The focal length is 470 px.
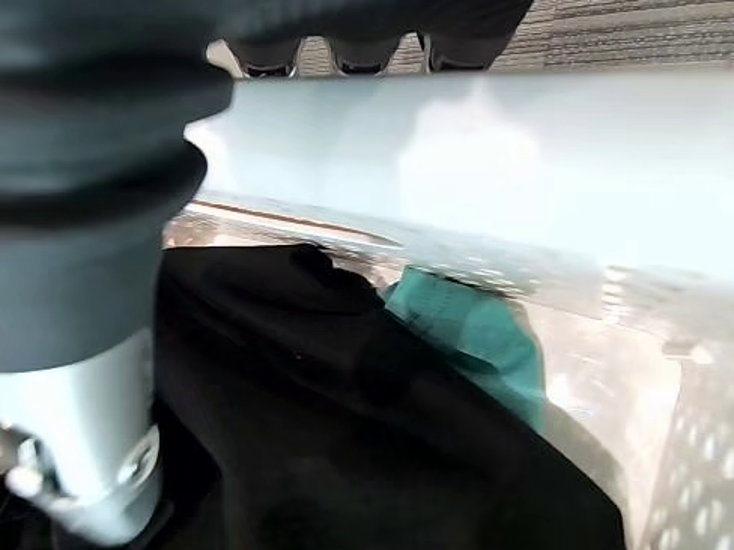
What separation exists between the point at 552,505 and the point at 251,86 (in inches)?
6.01

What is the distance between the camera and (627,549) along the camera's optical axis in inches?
6.62

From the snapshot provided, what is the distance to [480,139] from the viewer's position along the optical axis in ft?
0.26

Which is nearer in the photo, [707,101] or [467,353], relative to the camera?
[707,101]

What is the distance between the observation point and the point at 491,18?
94 millimetres

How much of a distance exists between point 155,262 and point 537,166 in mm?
60

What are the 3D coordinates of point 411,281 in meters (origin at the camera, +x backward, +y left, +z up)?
(-0.193, -0.017, -0.003)

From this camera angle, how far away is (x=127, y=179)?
5.2 cm

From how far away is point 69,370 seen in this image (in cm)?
6.2

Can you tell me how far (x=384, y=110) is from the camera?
3.44 inches

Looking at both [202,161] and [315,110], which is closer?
[202,161]

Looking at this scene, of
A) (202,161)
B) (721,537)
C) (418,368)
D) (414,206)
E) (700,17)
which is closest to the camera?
(202,161)

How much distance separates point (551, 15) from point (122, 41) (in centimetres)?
68.0

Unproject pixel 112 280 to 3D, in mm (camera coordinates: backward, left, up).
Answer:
(-58, 33, -1)

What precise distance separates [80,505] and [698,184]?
0.442 ft

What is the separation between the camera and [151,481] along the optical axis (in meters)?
0.12

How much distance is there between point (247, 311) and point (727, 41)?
1.973ft

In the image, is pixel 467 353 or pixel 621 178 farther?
pixel 467 353

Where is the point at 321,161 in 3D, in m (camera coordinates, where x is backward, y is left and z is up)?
(-0.092, 0.009, 0.022)

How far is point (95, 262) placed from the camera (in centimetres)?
5.3

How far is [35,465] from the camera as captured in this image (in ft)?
0.30

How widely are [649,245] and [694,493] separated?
107mm

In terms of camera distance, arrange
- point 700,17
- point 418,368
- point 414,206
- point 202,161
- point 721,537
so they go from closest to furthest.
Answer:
point 202,161
point 414,206
point 721,537
point 418,368
point 700,17
